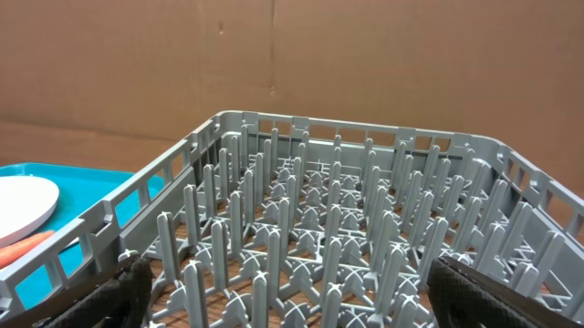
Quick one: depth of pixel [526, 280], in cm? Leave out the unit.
24.6
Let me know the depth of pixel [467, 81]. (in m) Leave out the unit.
0.518
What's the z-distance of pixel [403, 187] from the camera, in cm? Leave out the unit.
44.8
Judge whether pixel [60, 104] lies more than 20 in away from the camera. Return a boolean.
True
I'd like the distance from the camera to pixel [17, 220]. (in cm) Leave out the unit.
36.2
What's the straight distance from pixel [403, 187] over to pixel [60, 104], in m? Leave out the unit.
0.769
